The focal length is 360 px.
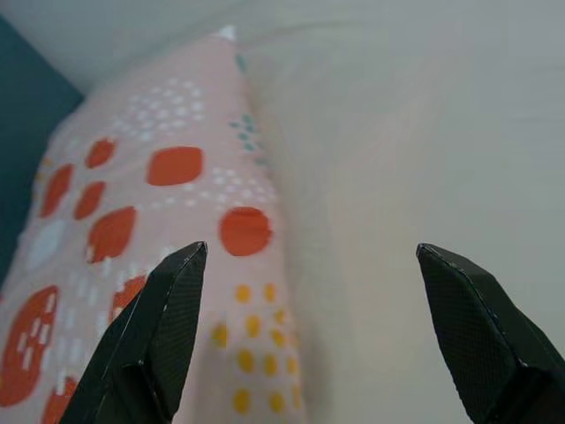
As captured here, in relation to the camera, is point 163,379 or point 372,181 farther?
point 372,181

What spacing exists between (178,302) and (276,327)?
19.1cm

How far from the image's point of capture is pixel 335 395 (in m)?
0.296

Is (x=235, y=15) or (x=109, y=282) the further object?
(x=235, y=15)

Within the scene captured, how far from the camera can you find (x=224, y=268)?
0.281 meters

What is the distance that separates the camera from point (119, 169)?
0.368m

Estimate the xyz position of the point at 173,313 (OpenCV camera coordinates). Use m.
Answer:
(-0.025, 0.024, 0.082)

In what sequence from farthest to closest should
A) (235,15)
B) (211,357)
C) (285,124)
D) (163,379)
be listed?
(235,15) > (285,124) > (211,357) > (163,379)

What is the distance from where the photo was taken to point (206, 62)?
454 mm

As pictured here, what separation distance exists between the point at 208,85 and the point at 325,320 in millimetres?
305

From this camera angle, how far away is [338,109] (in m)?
0.499

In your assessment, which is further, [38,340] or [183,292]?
[38,340]

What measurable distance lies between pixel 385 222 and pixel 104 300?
10.54 inches

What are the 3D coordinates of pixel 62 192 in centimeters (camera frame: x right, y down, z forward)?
(-24.6, -1.7, 39.6)

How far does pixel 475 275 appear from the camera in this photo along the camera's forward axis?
0.087 meters

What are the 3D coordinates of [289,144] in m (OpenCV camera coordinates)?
(0.007, -0.086, 0.487)

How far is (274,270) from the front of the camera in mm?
295

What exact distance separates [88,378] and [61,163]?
45.8 cm

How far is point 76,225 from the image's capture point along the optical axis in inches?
13.38

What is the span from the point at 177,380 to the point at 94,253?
10.23 inches

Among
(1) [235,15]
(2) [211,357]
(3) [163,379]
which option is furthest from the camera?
(1) [235,15]

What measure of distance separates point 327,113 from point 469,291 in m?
0.445

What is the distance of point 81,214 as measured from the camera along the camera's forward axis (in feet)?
1.139
